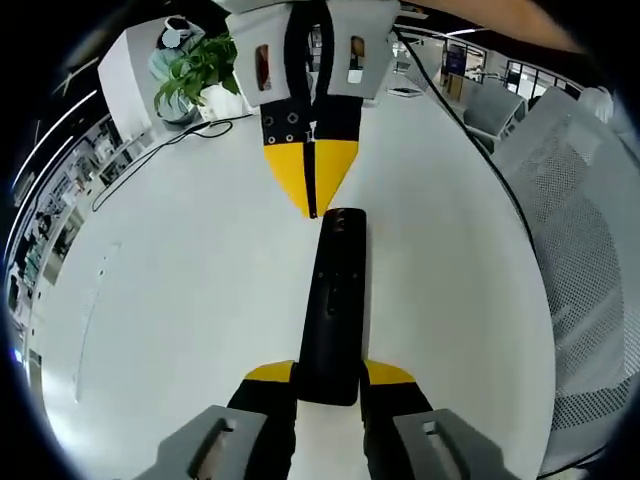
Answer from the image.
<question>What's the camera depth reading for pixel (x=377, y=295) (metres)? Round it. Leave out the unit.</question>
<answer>0.15</answer>
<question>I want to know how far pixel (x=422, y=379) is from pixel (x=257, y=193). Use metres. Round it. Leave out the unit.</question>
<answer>0.24</answer>
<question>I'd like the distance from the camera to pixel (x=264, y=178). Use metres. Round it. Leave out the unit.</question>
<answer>0.24</answer>
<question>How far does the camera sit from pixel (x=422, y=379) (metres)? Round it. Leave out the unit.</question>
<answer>0.11</answer>
